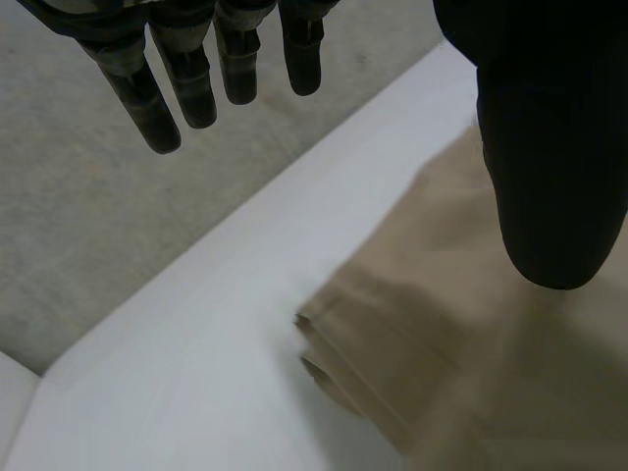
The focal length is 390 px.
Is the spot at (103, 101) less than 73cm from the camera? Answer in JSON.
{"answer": true}
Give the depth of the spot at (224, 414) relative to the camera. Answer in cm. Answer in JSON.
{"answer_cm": 31.0}
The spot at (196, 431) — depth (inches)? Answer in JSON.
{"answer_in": 12.4}
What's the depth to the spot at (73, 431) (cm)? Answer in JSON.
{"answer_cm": 43.2}
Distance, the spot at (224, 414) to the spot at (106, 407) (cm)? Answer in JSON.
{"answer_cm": 20.5}
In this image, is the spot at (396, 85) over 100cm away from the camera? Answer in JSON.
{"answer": false}
